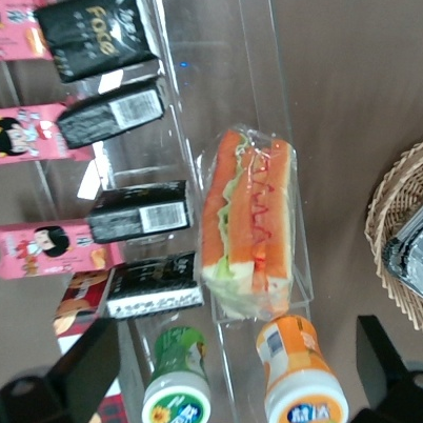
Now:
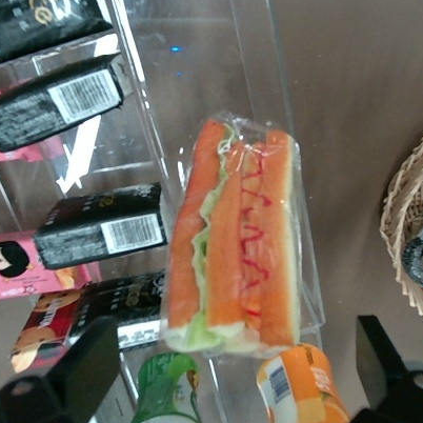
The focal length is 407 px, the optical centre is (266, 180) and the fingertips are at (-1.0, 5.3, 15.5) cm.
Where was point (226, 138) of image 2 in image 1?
[242, 143]
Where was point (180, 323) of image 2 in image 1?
[210, 263]
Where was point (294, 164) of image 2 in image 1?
[291, 165]
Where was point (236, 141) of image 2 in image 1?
[249, 146]
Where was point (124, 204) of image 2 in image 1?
[157, 194]
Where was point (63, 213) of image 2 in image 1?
[109, 199]
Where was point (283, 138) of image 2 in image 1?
[284, 145]
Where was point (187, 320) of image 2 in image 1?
[215, 261]
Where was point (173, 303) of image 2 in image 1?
[204, 252]
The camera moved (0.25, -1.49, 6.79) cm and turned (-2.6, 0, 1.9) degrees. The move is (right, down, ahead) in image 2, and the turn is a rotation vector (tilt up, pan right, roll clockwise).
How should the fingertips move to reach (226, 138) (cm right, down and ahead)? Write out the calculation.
In image 1: (242, 143)
Lens distortion: small
Corrected for the turn = (242, 143) rotated by (2.6, 0, -1.9) degrees = (240, 125)
Parallax in x = 240 - 226 = 14 px
Pixels from centre = 240 - 266 = -26 px
Depth = (focal length * move right - pixels from centre * move ahead) / parallax = (407 * 0.25 - (-26) * 6.79) / 14 = (101.75 - (-176.54)) / 14 = 278.29 / 14 = 19.9 cm
Right of the camera = (x - centre x) * depth / focal length = (226 - 266) * 19.9 / 407 = -2.0 cm
Down from the camera = (y - centre y) * depth / focal length = (138 - 180) * 19.9 / 407 = -2.1 cm
From the fingertips = (right, down, depth) - fingertips = (-2.0, -2.1, 19.9) - (-1.0, 5.3, 15.5) = (-1.0, -7.4, 4.4) cm
Is that point where the fingertips would close? no
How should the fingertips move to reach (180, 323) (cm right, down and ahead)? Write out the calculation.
In image 1: (210, 263)
Lens distortion: small
Corrected for the turn = (210, 263) rotated by (2.6, 0, -1.9) degrees = (213, 246)
Parallax in y = 246 - 323 = -77 px
Pixels from centre = 246 - 180 = 66 px
Depth = (focal length * move down - pixels from centre * move ahead) / parallax = (407 * (-1.49) - 66 * 6.79) / (-77) = (-606.43 - 448.14) / (-77) = -1054.57 / (-77) = 13.7 cm
Right of the camera = (x - centre x) * depth / focal length = (180 - 266) * 13.7 / 407 = -2.9 cm
Down from the camera = (y - centre y) * depth / focal length = (323 - 180) * 13.7 / 407 = 4.8 cm
From the fingertips = (right, down, depth) - fingertips = (-2.9, 4.8, 13.7) - (-1.0, 5.3, 15.5) = (-1.9, -0.5, -1.8) cm
Is that point where the fingertips would close? yes
